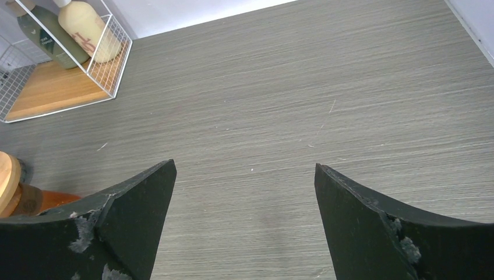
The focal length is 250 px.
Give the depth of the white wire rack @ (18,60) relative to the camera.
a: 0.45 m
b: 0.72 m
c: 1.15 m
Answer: b
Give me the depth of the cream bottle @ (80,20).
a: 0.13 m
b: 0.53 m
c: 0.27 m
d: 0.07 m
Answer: b
